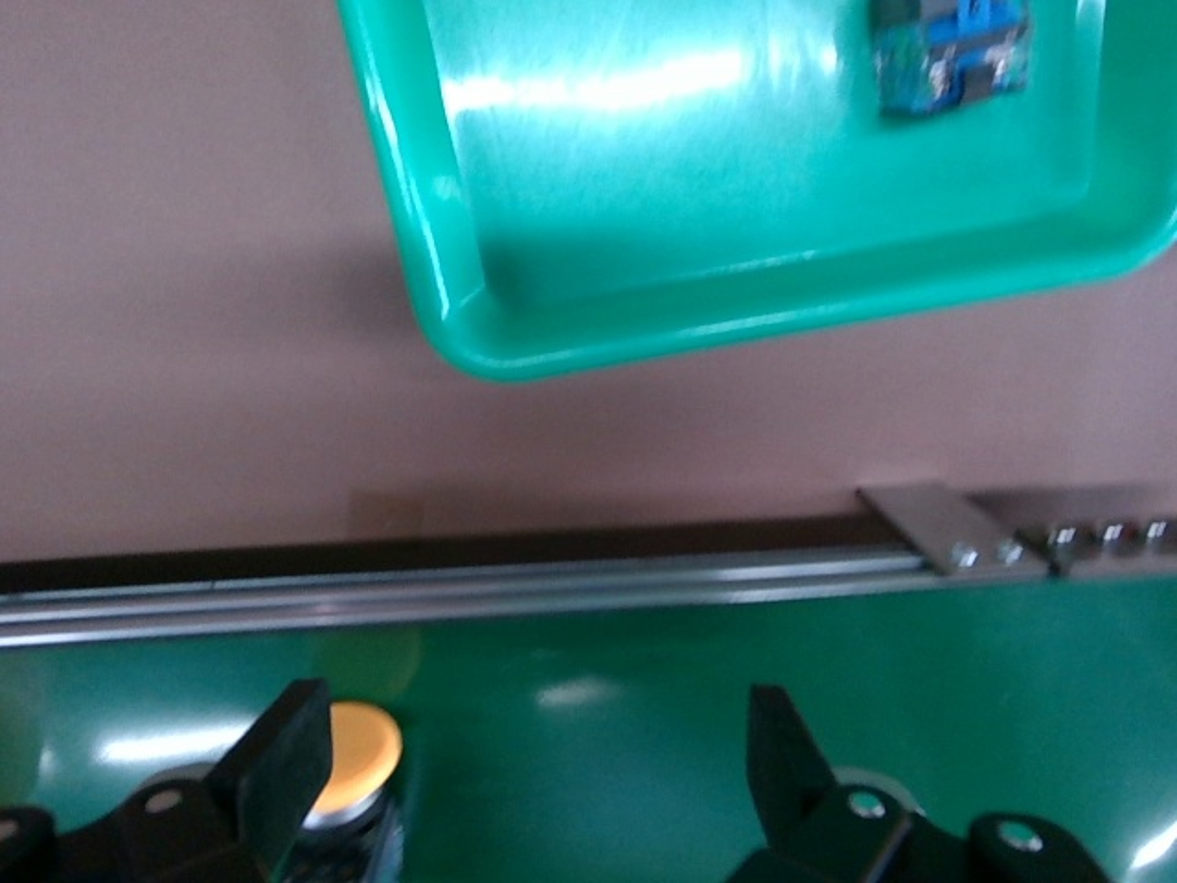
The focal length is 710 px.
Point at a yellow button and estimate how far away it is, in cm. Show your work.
Location: (365, 734)
Edge pixels: (351, 807), (371, 706)
Span in pixels = sqrt((371 - 351)^2 + (807 - 706)^2) = 103 px
True span: about 3.1 cm
Distance = focal length * true span / span in pixels = 710 * 3.1 / 103 = 21.4 cm
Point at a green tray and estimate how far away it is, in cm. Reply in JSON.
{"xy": [622, 179], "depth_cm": 23.8}
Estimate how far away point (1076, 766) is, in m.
0.245
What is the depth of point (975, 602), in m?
0.220
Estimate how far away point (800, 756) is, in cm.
11.8
